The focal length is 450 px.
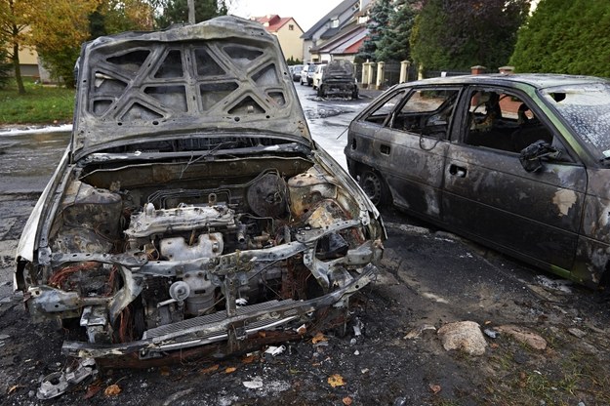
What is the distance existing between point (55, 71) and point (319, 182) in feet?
72.8

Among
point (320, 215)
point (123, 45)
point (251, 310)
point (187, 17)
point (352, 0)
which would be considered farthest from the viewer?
point (352, 0)

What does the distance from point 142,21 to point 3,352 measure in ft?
89.0

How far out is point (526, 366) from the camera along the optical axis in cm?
294

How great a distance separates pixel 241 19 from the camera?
16.3 ft

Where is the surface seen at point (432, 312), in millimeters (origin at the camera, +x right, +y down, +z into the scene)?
(1009, 867, 3576)

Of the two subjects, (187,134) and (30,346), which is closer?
(30,346)

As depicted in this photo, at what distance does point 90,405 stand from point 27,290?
2.50 feet

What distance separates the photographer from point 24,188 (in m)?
6.71

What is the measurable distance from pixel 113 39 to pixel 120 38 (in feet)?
0.22

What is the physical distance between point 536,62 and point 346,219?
1006cm

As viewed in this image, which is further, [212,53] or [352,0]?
[352,0]

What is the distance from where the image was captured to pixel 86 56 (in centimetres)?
428

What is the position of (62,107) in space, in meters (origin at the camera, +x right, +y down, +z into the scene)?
(-7.90, -3.10, 14.78)

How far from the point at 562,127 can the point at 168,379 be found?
343 cm

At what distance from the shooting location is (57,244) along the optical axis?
282 centimetres

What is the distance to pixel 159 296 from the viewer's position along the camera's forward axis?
2883 mm

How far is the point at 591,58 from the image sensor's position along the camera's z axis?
9562 mm

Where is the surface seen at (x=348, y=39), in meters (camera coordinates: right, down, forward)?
(4.18, -15.56, 43.12)

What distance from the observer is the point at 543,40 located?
10867 millimetres

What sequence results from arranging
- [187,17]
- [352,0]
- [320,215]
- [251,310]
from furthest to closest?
[352,0]
[187,17]
[320,215]
[251,310]

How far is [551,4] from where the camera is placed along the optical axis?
424 inches

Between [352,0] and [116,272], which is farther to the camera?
[352,0]
